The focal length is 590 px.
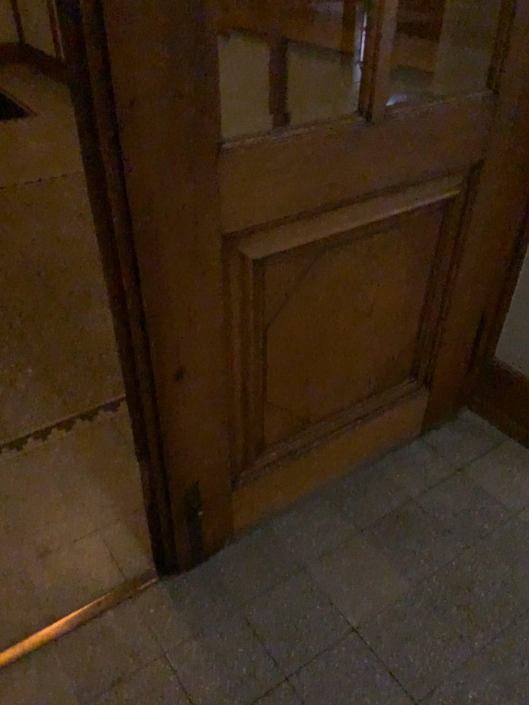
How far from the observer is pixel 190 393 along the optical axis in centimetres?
122

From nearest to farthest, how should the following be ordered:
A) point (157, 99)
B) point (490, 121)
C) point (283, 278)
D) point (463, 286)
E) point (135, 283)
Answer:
point (157, 99), point (135, 283), point (283, 278), point (490, 121), point (463, 286)

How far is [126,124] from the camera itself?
0.87m

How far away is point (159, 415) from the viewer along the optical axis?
3.99 feet

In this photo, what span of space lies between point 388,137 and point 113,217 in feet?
1.90

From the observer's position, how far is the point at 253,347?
1.28 meters

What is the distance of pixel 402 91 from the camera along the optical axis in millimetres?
2250

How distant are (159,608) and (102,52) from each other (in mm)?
1224

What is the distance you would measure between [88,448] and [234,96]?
2.38 metres

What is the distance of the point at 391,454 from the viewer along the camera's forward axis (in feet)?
6.05

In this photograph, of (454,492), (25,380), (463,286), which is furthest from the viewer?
(25,380)

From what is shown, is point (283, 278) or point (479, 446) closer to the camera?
point (283, 278)

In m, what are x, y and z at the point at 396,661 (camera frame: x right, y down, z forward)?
(0.30, 0.72, 1.33)

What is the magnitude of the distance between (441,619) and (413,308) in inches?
30.4

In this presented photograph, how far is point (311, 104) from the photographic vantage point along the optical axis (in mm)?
2980

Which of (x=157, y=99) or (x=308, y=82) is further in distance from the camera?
(x=308, y=82)

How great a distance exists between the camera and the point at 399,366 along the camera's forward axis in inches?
65.0

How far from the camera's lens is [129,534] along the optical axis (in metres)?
1.62

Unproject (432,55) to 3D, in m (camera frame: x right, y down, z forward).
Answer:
(0.66, -1.14, 2.30)

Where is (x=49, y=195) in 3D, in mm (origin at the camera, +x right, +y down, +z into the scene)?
(-1310, -916, 3594)

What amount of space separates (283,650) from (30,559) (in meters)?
0.70

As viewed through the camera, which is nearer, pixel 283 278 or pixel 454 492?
pixel 283 278

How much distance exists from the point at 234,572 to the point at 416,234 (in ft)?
3.17
